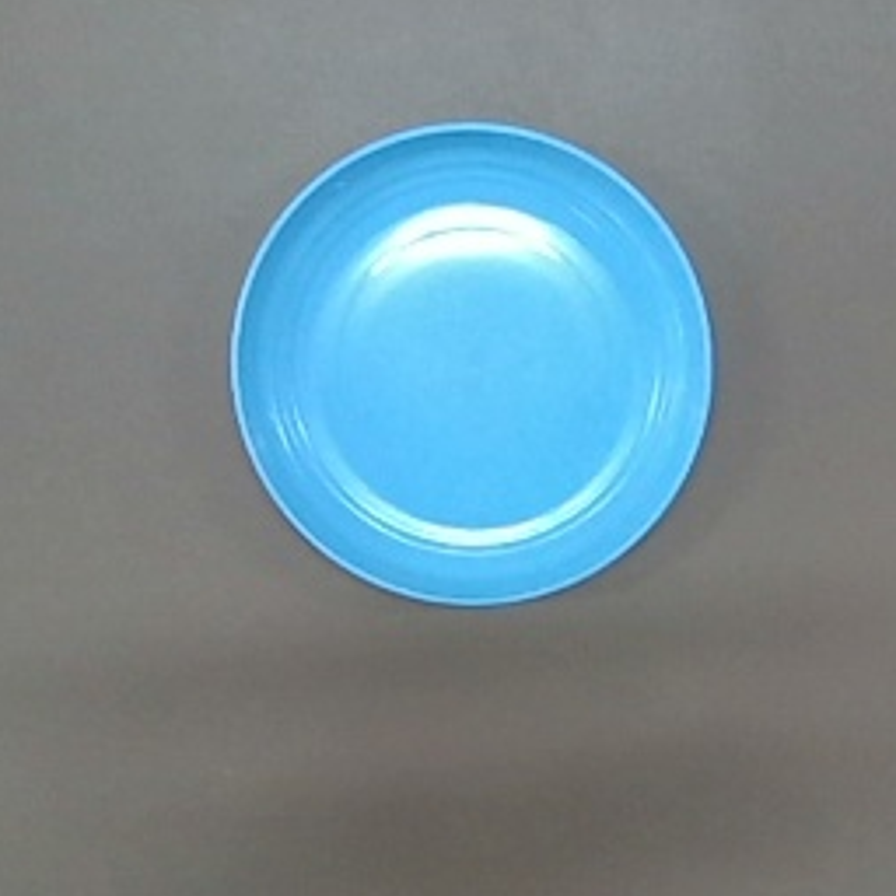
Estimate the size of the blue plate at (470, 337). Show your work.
Actual span ≈ 19.6 cm
Opposite edges: (470, 127), (470, 603)
Apparent span = 603 − 127 = 476 px
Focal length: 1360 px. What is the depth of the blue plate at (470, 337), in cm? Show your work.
Depth = focal length × actual span ÷ apparent span = 1360 × 19.6 ÷ 476 = 56.0 cm
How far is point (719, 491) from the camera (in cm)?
59.7
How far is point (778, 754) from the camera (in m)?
0.619
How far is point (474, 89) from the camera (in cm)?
56.1
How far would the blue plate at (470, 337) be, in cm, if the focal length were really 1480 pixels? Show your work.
Depth = focal length × actual span ÷ apparent span = 1480 × 19.6 ÷ 476 = 60.9 cm
